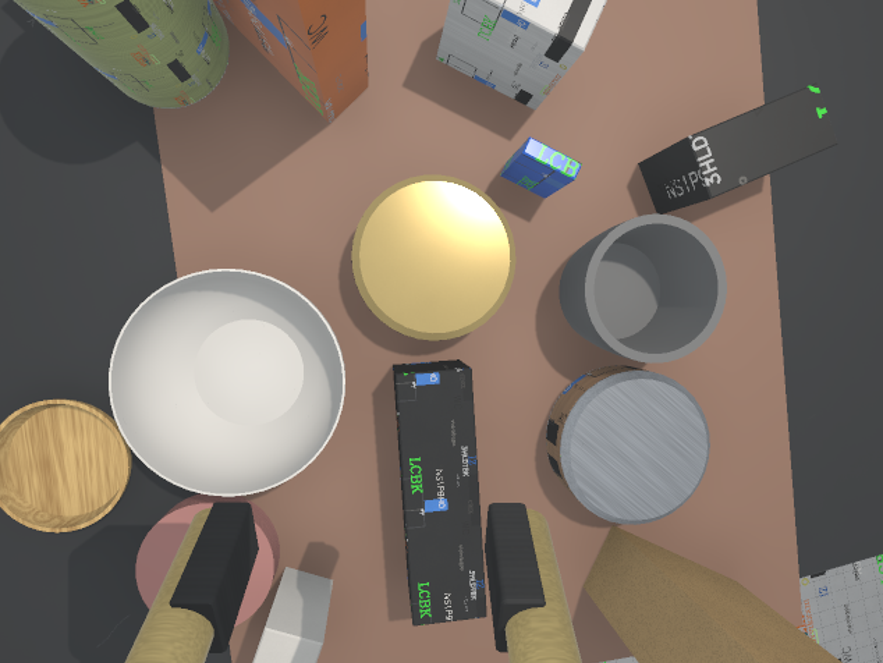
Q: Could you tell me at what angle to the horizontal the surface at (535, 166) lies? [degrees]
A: 89
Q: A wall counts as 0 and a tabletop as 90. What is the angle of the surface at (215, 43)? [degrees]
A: 0
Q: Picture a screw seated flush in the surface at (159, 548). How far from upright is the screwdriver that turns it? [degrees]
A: 0
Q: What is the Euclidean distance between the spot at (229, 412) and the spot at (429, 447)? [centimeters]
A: 11
